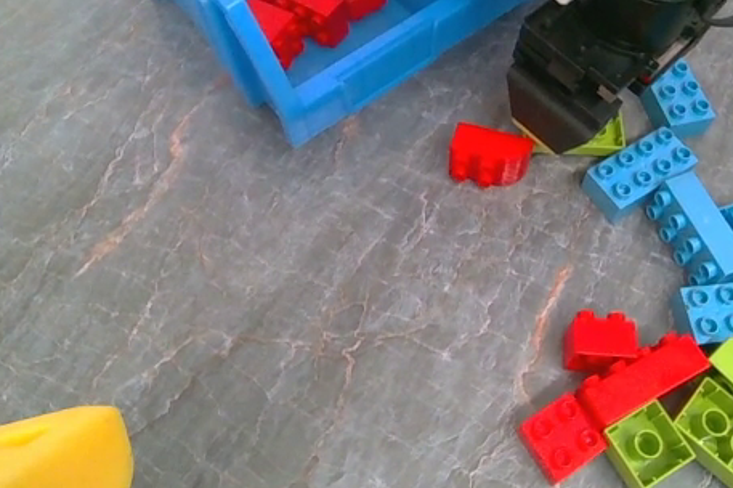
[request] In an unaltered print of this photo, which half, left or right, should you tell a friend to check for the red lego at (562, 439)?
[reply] Right.
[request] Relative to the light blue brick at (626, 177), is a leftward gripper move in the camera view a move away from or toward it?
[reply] Away from.
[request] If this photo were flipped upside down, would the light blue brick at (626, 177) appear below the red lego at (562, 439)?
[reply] Yes.
